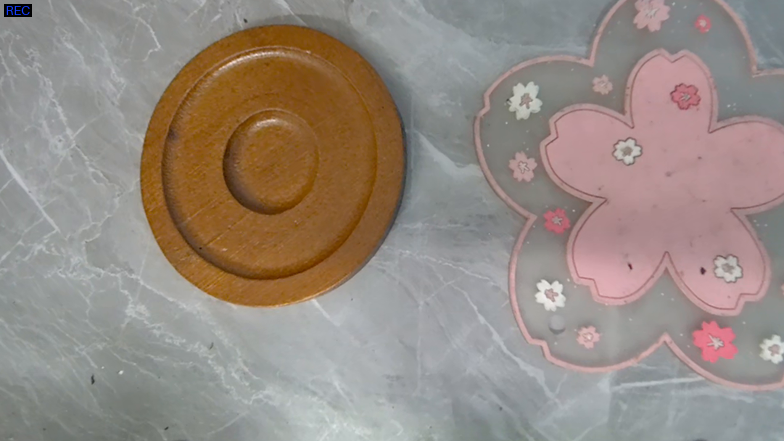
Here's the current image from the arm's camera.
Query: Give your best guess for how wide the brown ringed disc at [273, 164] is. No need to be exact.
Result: 11 centimeters
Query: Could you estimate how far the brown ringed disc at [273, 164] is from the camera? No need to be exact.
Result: 21 centimeters
